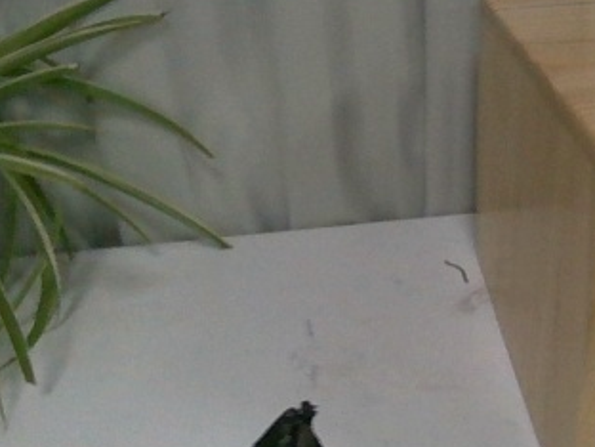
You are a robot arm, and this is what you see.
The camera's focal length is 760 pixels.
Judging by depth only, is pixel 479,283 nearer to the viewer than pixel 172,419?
No.

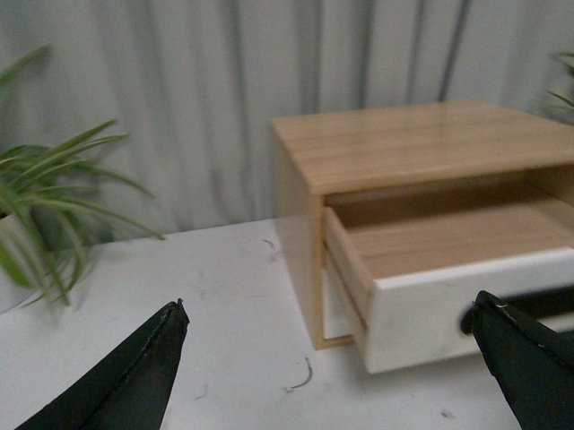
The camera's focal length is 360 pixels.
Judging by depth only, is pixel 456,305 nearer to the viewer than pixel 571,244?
Yes.

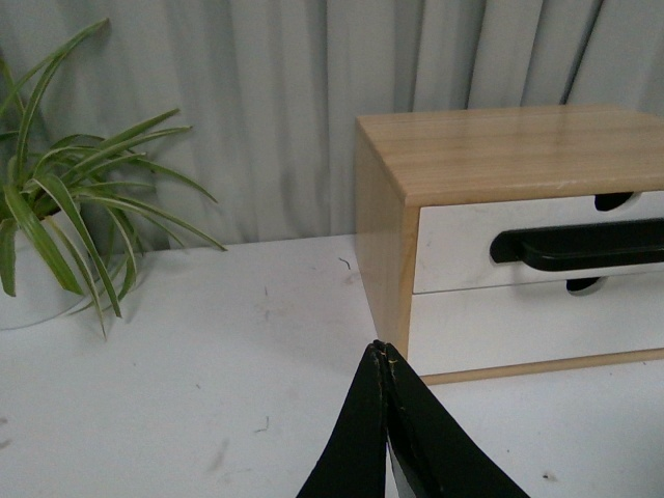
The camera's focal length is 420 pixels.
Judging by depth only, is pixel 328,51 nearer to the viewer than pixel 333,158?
Yes.

